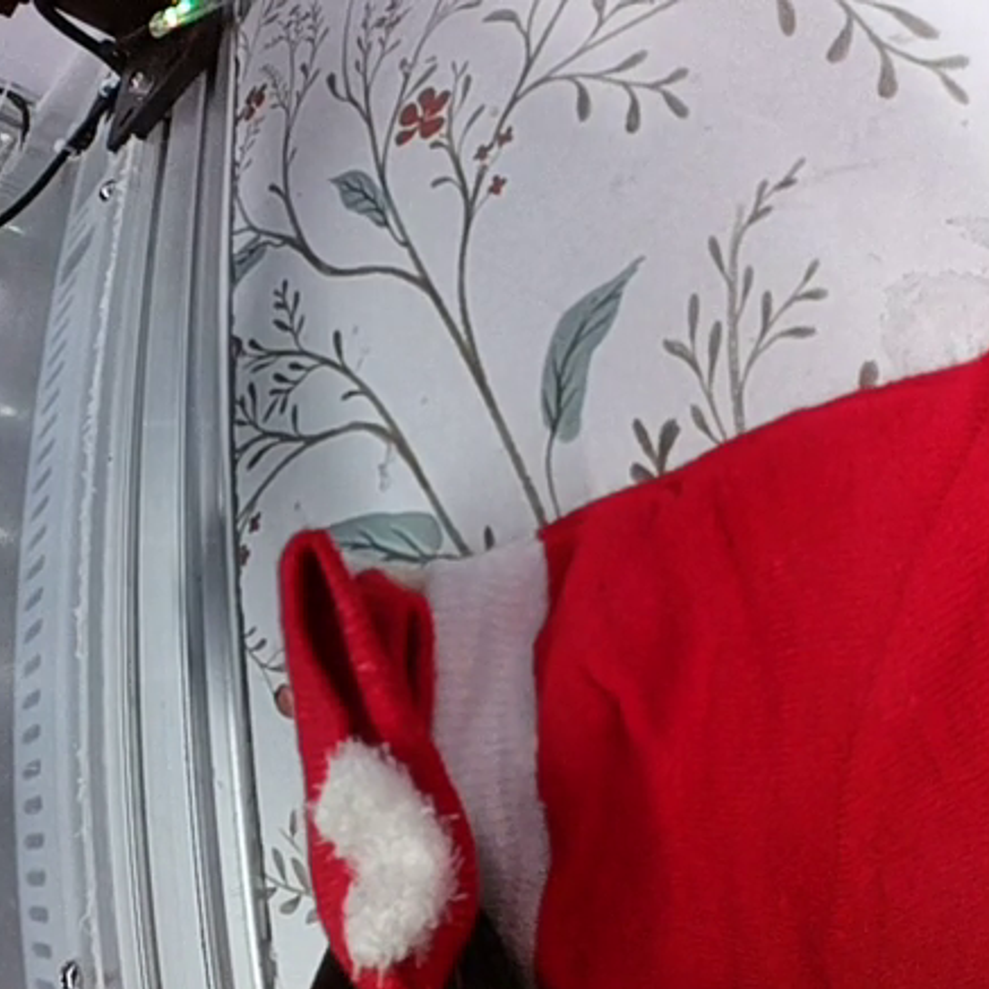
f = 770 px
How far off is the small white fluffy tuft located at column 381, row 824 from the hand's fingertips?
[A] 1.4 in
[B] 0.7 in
[A] 1.4 in
